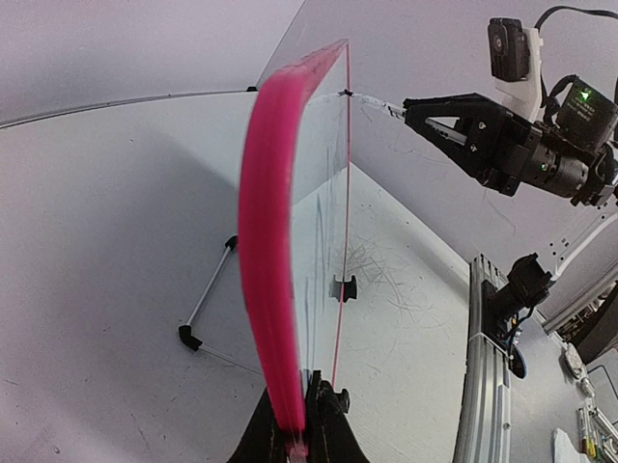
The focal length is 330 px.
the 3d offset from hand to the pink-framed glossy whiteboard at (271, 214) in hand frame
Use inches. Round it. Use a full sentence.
For the tool tip to get to the pink-framed glossy whiteboard at (271, 214), move it 0 inches to the left, 3 inches up and 1 inch back.
